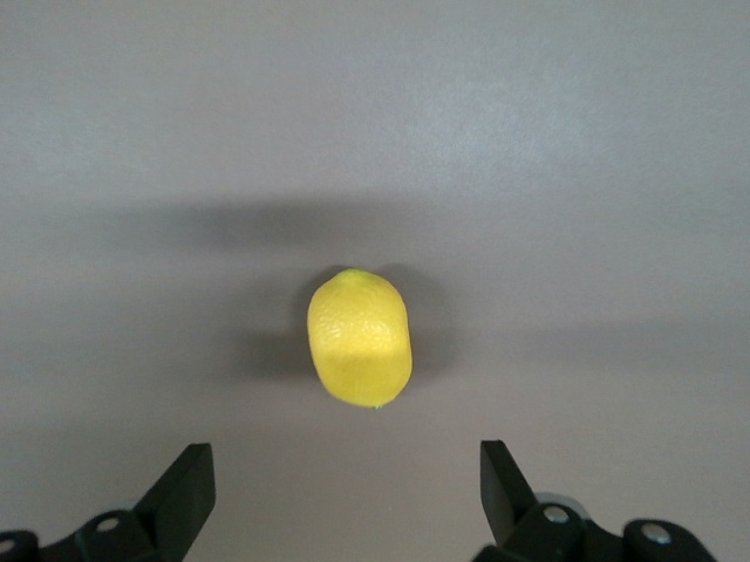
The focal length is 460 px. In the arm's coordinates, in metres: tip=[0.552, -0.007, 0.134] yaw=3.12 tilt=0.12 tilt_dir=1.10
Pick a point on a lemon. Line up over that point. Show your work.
Lemon: pixel (361, 340)
Going straight down, the gripper lands at: (363, 362)
Offset right in the image ≈ -0.001 m
Offset up in the image ≈ 0.012 m
Image right, in the arm's axes = (cos(yaw), sin(yaw)) = (cos(3.12), sin(3.12)) = (-1.000, 0.022)
Image up, in the arm's axes = (-sin(yaw), cos(yaw)) = (-0.022, -1.000)
Move = offset right * image right + offset up * image up = -0.001 * (-1.000, 0.022) + 0.012 * (-0.022, -1.000) = (0.001, -0.012) m
Target = tip + move = (0.552, -0.007) + (0.001, -0.012) = (0.553, -0.019) m
Distance to move = sqrt(0.001^2 + (-0.012)^2) = 0.012 m
Lined up already (within 0.02 m)? 0.012 < 0.02, so yes
